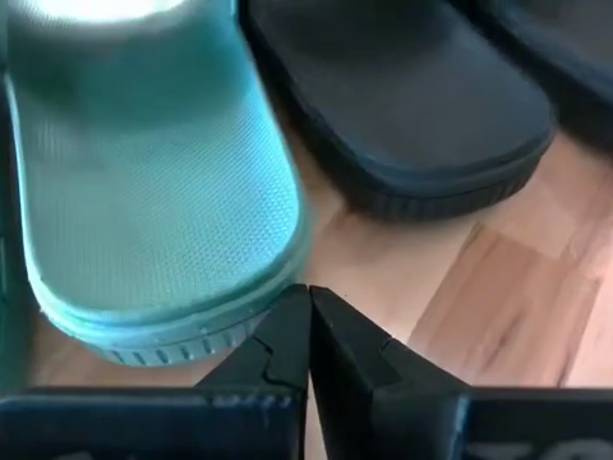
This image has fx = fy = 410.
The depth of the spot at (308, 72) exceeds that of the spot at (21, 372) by 4.4 cm.
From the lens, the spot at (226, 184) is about 11.7 cm away.
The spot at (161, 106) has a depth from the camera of 13.6 cm.
